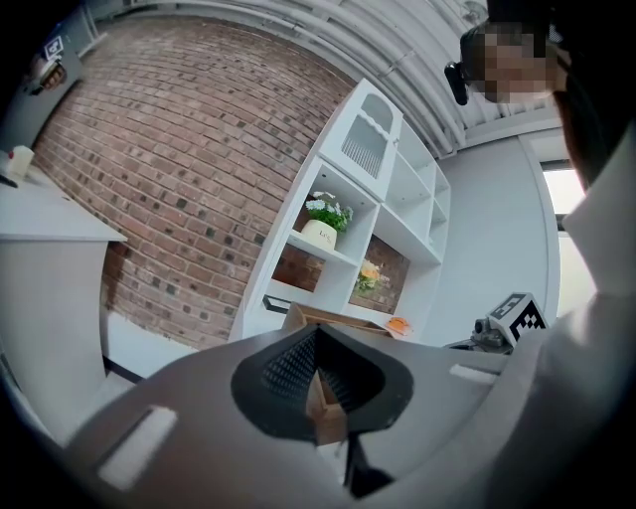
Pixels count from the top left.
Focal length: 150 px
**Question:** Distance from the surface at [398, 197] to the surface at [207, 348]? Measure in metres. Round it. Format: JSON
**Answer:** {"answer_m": 1.41}

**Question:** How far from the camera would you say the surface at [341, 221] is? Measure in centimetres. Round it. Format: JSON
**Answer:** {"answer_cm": 51}

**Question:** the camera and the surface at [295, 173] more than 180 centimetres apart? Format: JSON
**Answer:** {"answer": false}

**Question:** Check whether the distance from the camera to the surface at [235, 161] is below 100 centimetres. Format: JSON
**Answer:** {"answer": true}

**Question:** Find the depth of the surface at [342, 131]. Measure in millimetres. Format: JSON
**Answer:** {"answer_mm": 443}

